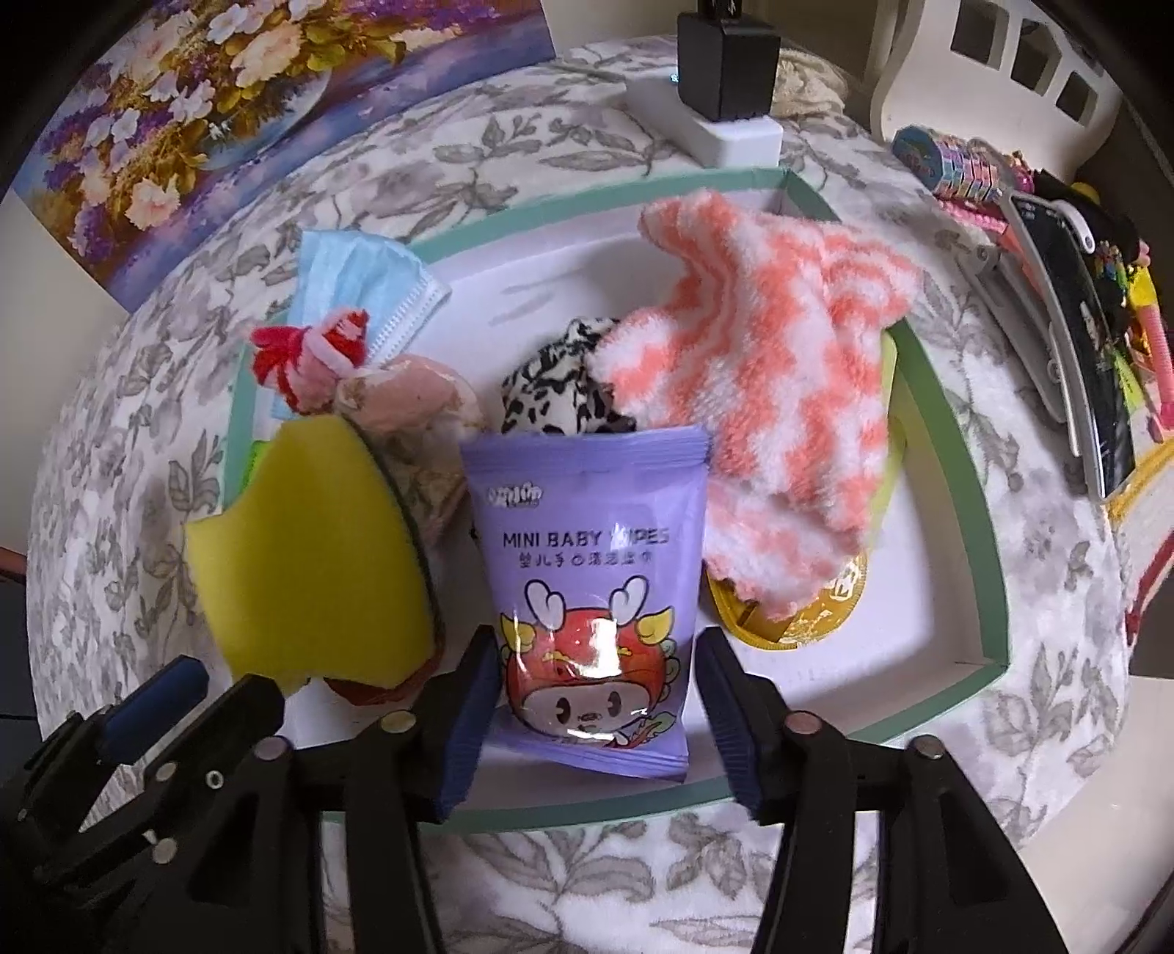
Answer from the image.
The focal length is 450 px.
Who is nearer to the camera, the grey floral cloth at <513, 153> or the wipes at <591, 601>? the wipes
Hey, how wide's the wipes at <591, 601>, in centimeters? 5.4 centimeters
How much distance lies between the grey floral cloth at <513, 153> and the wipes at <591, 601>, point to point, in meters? 0.275 meters
